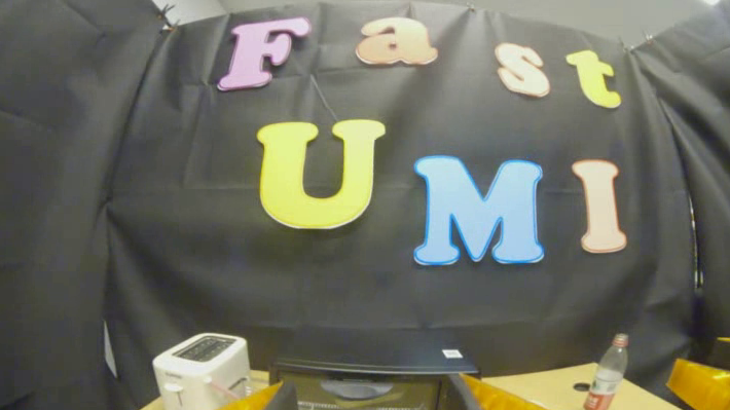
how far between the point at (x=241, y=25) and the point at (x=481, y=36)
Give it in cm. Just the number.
93.1
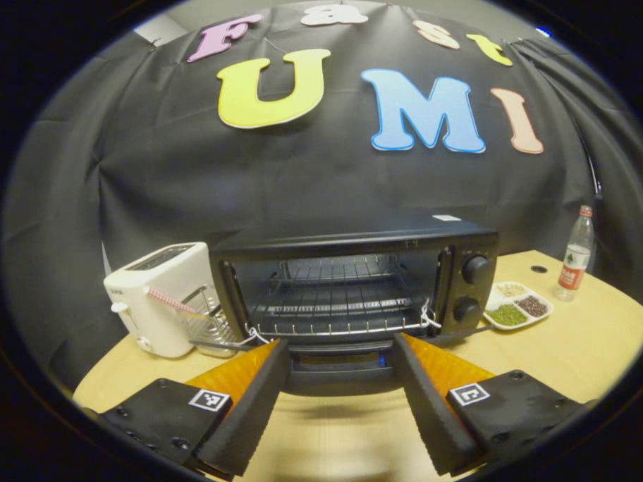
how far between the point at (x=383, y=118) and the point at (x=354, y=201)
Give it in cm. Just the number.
27.9
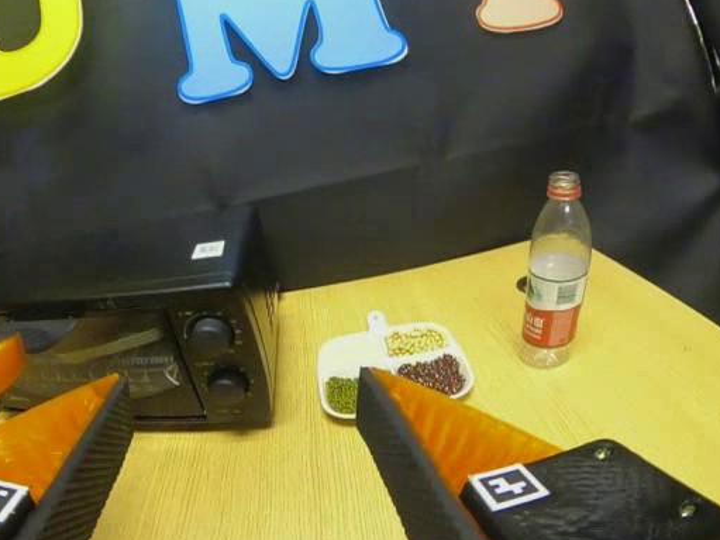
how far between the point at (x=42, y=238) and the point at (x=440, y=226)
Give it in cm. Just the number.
63.7
